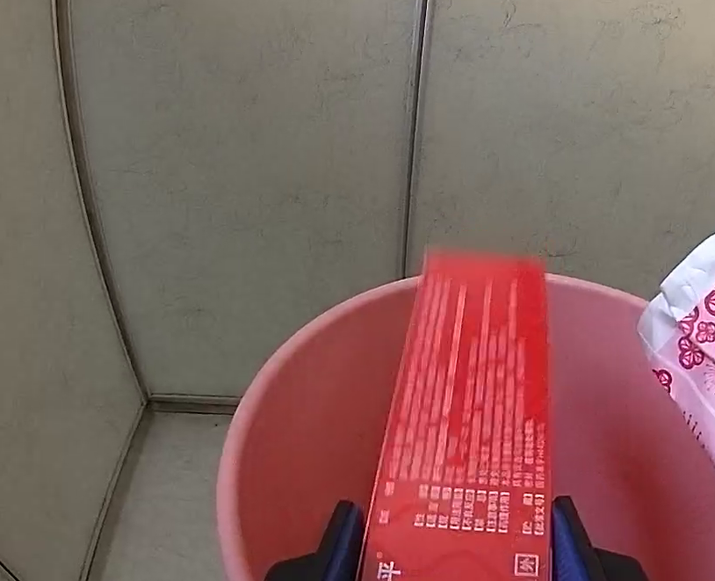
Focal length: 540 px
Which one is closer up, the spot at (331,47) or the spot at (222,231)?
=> spot at (331,47)
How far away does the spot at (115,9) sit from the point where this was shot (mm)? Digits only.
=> 464
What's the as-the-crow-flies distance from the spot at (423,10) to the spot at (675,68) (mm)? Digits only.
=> 258
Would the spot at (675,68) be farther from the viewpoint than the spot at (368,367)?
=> Yes
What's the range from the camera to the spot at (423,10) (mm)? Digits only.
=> 461
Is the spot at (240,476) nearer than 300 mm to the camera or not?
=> Yes
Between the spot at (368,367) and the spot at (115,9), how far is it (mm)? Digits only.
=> 478
